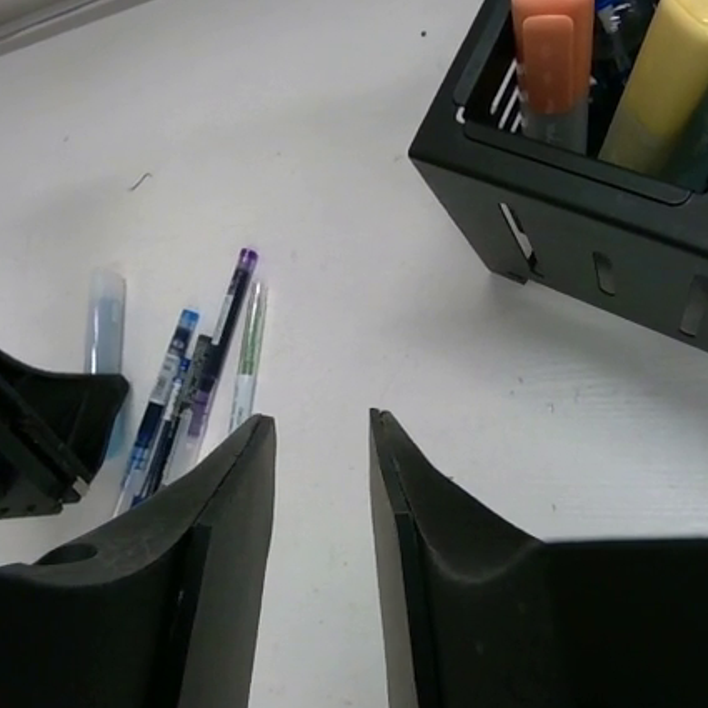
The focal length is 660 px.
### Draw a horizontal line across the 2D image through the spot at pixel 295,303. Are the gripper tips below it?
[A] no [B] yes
[B]

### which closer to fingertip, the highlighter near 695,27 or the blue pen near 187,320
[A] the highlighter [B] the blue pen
[A]

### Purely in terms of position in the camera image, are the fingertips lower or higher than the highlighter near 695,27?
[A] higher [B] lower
[B]

